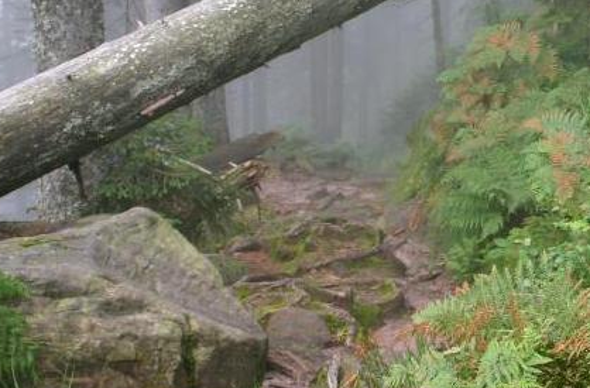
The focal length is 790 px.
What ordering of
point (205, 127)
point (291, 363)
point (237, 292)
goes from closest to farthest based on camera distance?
1. point (291, 363)
2. point (237, 292)
3. point (205, 127)

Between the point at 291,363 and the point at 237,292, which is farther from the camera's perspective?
the point at 237,292

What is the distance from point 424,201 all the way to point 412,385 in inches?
199

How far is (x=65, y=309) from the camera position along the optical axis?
193 inches

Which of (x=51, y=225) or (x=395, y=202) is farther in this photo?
(x=395, y=202)

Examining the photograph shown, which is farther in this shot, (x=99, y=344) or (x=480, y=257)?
(x=480, y=257)

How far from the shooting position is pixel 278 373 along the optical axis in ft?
18.9

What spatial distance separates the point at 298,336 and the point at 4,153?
2.46 meters

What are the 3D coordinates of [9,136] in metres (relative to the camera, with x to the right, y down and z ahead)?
(-1.96, -0.42, 5.85)

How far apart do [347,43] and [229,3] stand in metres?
33.7

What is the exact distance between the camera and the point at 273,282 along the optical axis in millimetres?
7477

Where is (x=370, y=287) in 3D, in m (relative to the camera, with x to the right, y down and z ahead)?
(0.72, 0.87, 7.47)

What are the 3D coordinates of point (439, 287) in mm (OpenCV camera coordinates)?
(1335, 855, 7234)

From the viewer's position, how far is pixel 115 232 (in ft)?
19.3

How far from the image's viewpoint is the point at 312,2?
7028mm

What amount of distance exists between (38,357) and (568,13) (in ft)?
22.3

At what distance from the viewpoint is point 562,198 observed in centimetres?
511

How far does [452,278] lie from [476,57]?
9.82 ft

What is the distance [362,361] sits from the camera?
196 inches

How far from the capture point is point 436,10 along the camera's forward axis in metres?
19.1

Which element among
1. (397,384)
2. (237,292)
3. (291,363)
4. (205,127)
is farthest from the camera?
(205,127)

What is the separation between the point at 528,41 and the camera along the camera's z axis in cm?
850

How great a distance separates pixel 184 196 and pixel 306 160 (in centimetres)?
825
